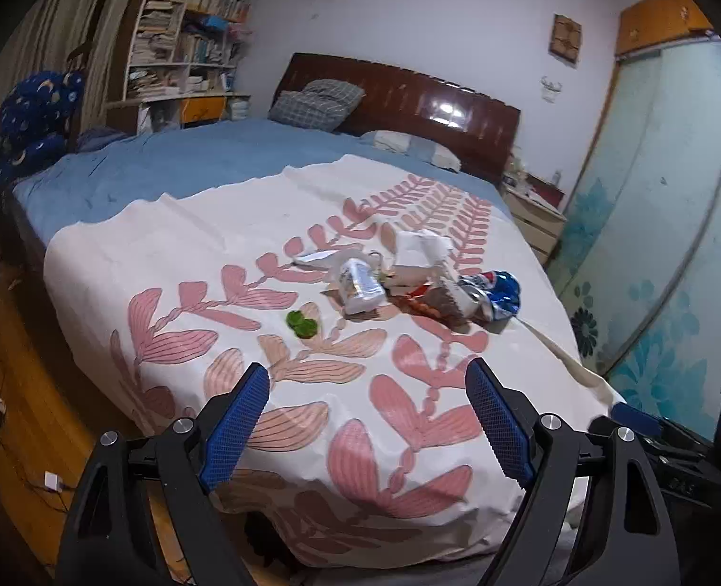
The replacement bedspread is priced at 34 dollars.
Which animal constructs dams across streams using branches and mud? The beaver
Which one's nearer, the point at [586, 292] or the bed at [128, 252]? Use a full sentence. Of the point at [586, 292] and the bed at [128, 252], the camera is closer to the bed at [128, 252].
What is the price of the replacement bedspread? 34 dollars
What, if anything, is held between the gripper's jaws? Nothing
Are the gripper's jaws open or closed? Open
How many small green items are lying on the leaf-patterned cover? There is one small green item on the cover.
